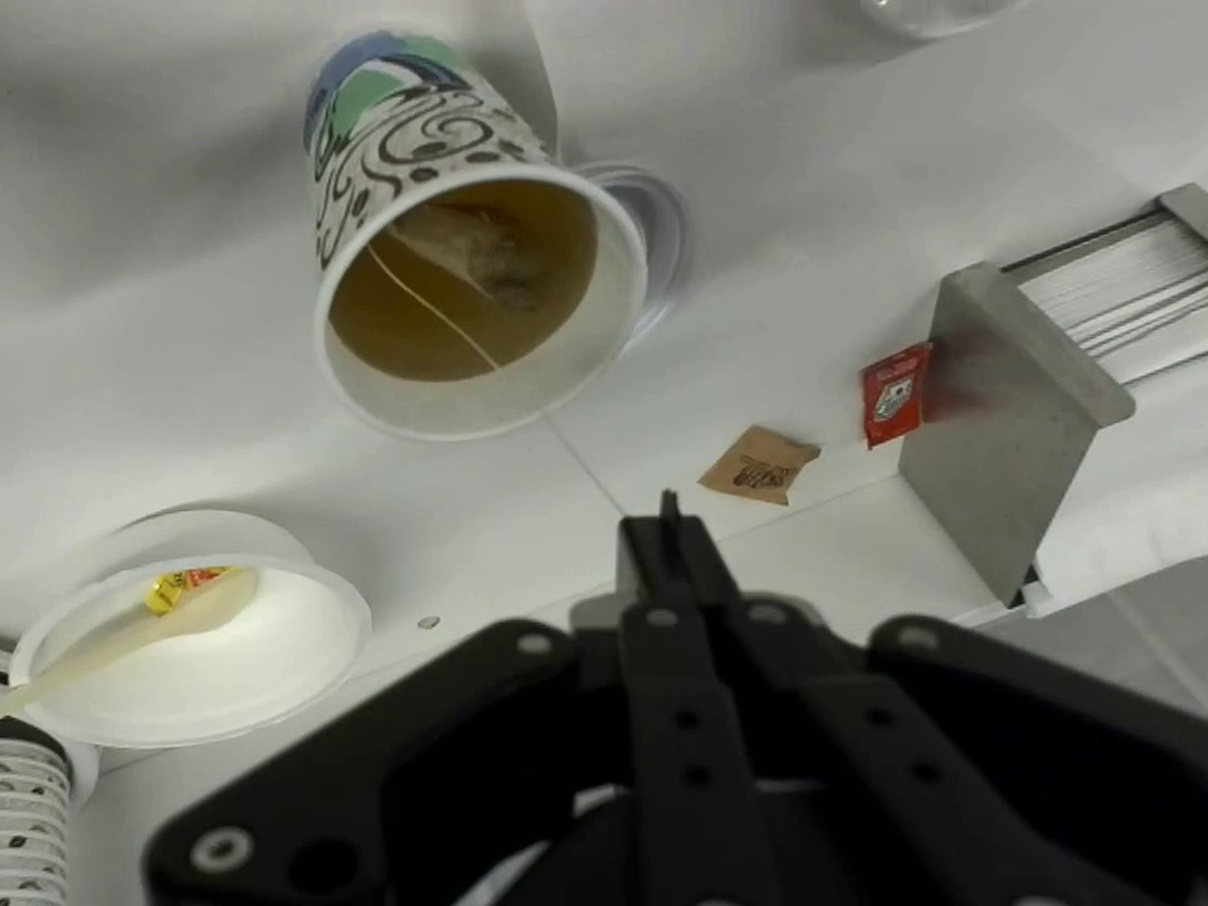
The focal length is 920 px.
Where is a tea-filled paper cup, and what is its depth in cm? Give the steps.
Location: (480, 249)
Edge pixels: (304, 140), (578, 389)
Size in the image = √((578 - 304)² + (389 - 140)²) = 370 px
Physical size ≈ 10.7 cm
Distance = focal length · physical size / size in the image = 920 · 10.7 / 370 = 26.6 cm
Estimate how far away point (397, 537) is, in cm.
48.7
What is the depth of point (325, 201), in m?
0.242
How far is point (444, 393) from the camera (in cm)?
27.4
